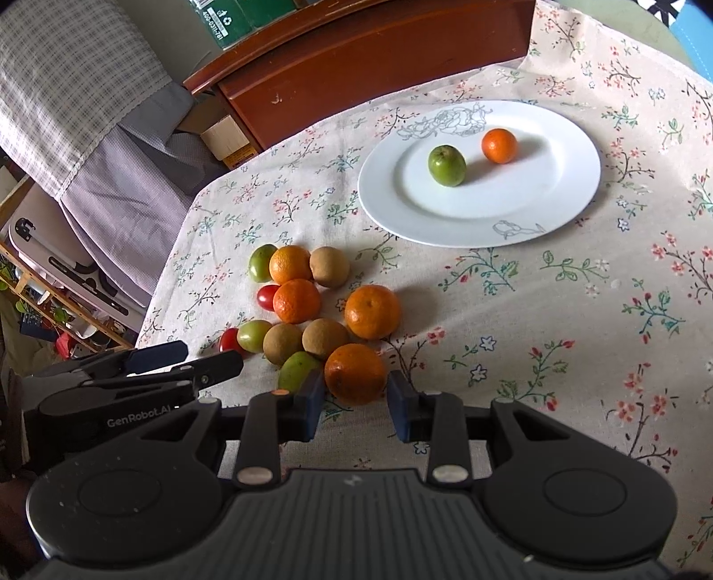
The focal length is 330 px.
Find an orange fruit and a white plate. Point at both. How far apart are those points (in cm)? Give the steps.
Orange fruit: pixel (372, 311), depth ≈ 18.5 cm
White plate: pixel (521, 200), depth ≈ 20.4 cm
Offset across the image ≈ 13.1 cm
Depth offset = 20.4 - 18.5 = 1.9 cm
Total distance = √(offset across the image² + depth offset²) = √(13.1² + 1.9²) = 13.2 cm
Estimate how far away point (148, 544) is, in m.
0.03
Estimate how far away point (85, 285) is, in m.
0.65
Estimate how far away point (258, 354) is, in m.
0.23
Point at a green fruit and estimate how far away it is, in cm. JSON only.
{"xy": [446, 163], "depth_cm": 22.1}
